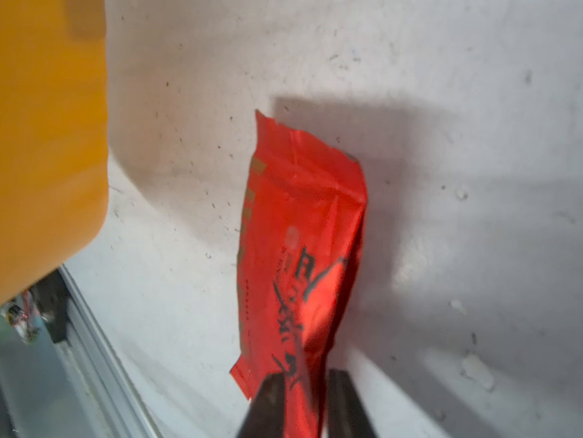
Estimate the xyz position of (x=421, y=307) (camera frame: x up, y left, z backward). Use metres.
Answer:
(-0.023, -0.036, -0.092)

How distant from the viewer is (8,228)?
0.124 metres

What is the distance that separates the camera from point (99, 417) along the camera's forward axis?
0.319 m

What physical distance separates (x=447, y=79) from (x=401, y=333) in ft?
0.217

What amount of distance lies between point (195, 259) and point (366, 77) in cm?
11.6

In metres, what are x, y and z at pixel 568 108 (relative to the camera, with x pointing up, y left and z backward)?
(0.020, -0.055, -0.062)

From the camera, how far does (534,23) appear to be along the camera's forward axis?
6.2 cm

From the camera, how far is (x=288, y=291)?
9.2 cm

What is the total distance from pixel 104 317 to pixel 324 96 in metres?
0.256

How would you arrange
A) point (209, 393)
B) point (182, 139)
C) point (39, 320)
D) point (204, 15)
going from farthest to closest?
point (39, 320)
point (209, 393)
point (182, 139)
point (204, 15)

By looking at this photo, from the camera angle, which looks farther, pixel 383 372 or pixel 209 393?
pixel 209 393

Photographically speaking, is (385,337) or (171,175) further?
(171,175)

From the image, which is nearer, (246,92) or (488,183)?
(488,183)

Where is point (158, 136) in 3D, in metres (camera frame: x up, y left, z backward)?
(0.038, 0.065, -0.168)

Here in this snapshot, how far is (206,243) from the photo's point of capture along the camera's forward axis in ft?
0.513

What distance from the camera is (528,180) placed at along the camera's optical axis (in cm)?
6.9

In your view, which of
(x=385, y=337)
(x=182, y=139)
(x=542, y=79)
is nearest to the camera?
(x=542, y=79)

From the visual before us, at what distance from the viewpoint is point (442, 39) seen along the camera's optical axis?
0.074 m

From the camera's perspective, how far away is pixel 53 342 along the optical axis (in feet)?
1.161

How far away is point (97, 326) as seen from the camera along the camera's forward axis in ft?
0.960

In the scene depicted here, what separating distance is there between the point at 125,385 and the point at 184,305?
0.413 ft

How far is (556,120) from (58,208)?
168mm

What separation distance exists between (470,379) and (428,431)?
0.074 ft
